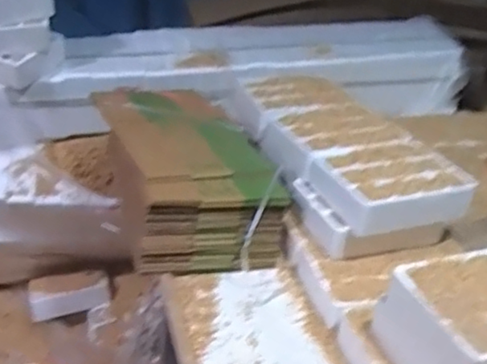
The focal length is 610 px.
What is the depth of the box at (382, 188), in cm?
115.2
